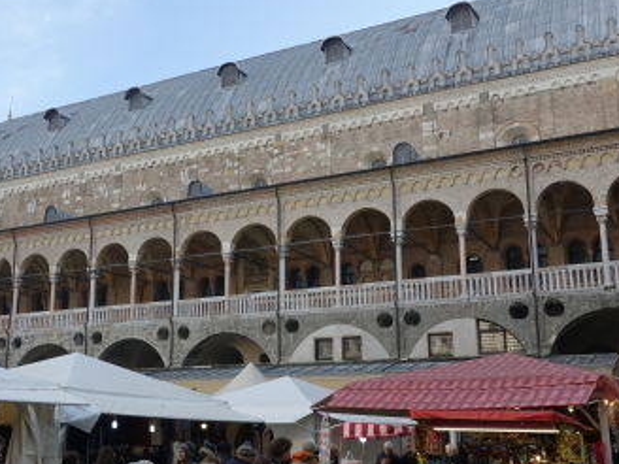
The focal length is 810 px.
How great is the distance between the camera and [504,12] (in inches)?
1185

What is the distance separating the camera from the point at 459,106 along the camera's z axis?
2770cm

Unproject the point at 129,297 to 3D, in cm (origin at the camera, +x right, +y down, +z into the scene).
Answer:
(-703, 254, 3098)

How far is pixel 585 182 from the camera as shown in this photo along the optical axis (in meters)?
21.6

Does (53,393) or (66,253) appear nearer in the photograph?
(53,393)

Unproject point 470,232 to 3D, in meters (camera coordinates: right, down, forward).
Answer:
(4.71, 0.04, 24.79)

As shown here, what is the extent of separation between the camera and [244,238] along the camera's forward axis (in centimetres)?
2832

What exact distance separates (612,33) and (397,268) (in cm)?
1036

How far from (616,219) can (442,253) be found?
500 centimetres

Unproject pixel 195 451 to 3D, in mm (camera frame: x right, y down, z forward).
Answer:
(-1835, 3546, 12823)

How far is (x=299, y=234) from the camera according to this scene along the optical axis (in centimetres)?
2735

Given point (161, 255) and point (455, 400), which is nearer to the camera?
point (455, 400)

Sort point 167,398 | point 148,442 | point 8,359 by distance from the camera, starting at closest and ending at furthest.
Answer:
point 167,398, point 148,442, point 8,359

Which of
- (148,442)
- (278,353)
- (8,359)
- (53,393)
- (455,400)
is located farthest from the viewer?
(8,359)

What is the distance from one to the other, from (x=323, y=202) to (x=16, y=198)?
17407mm

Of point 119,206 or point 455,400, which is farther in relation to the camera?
point 119,206

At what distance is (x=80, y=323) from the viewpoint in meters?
27.1

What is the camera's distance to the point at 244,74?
35.0 metres

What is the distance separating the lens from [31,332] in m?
27.8

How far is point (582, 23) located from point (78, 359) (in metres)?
21.5

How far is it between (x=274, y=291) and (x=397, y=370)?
6.33 metres

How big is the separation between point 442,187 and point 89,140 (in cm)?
1813

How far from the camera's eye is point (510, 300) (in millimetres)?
21267
